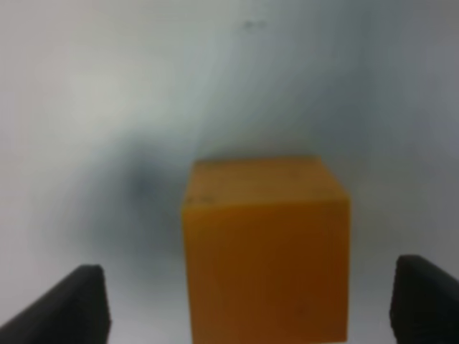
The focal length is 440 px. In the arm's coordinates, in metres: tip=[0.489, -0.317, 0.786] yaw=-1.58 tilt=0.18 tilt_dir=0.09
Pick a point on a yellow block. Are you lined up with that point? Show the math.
Yellow block: at (267, 221)
Where the gripper would land: (240, 281)
Offset right in the image ≈ 0.005 m
Offset up in the image ≈ 0.022 m
Image right, in the arm's axes = (cos(yaw), sin(yaw)) = (cos(-1.58), sin(-1.58)) = (-0.009, -1.000)
Image up, in the arm's axes = (-sin(yaw), cos(yaw)) = (1.000, -0.009)
Move = offset right * image right + offset up * image up = 0.005 * (-0.009, -1.000) + 0.022 * (1.000, -0.009) = (0.022, -0.005) m
Target = tip + move = (0.489, -0.317) + (0.022, -0.005) = (0.511, -0.322) m
Distance to move = sqrt(0.022^2 + (-0.005)^2) = 0.023 m
Lined up (within 0.02 m)? 0.023 >= 0.02, so no
